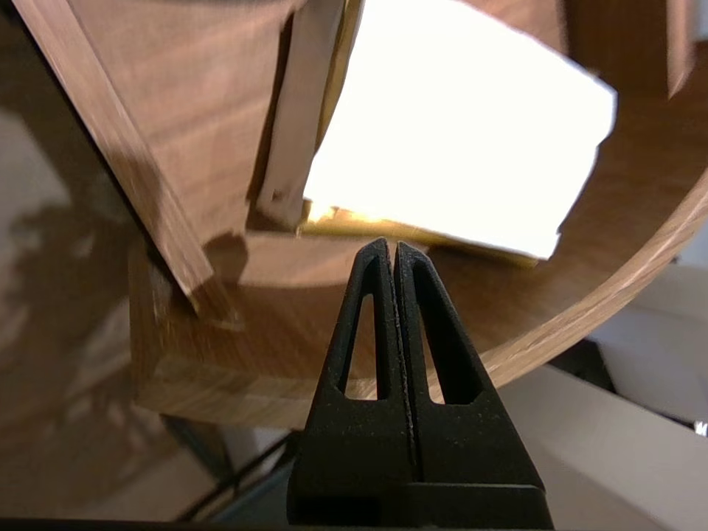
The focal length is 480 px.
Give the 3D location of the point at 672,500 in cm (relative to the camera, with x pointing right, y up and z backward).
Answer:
(11.3, -8.3, -16.9)

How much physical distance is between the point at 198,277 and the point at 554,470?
7.01 inches

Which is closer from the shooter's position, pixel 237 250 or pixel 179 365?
pixel 179 365

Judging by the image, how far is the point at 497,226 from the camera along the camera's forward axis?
0.22 meters

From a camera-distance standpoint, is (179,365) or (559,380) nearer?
(179,365)

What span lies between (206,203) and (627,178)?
0.708 feet

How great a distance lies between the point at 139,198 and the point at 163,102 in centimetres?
8.6

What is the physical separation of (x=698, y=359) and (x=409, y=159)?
0.678 feet

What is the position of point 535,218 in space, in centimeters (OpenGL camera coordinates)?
(8.6, 2.2, -22.8)

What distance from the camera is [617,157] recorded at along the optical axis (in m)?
0.26

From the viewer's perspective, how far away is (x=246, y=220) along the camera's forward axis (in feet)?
0.82

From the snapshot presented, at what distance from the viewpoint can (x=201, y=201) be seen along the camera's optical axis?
0.784ft

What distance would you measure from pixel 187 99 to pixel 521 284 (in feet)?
0.60

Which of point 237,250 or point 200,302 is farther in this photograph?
point 237,250

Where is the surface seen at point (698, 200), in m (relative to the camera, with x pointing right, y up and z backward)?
(0.158, 0.030, -0.220)

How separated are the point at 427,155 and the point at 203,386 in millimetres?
121

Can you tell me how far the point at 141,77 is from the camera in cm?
21.1

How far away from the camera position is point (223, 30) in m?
0.22

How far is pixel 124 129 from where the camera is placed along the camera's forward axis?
0.14 m

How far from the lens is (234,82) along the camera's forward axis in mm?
229

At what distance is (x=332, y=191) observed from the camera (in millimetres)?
188
